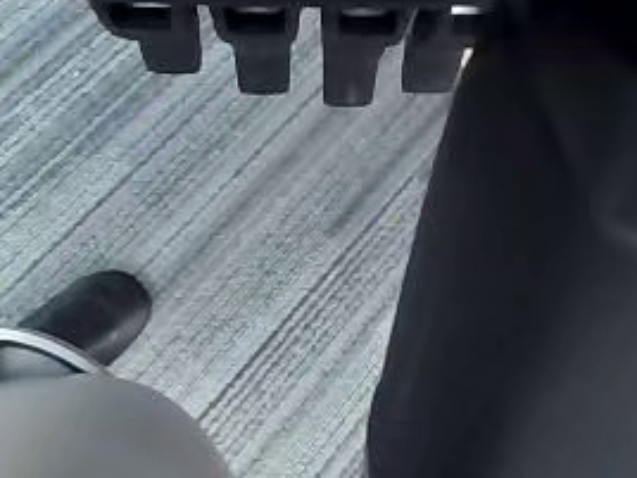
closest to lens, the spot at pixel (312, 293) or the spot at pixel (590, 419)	spot at pixel (590, 419)
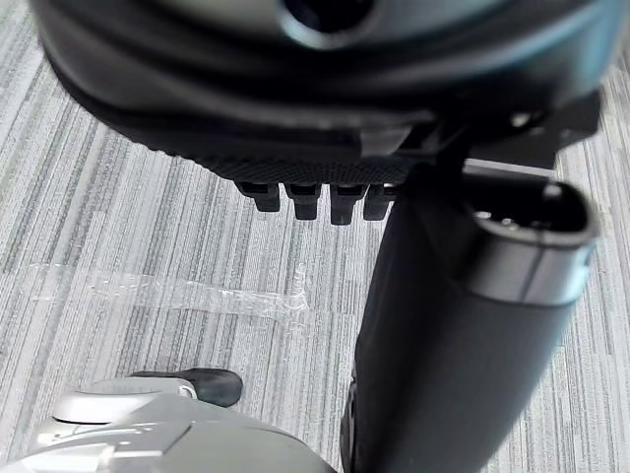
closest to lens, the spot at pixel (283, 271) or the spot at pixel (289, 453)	spot at pixel (289, 453)
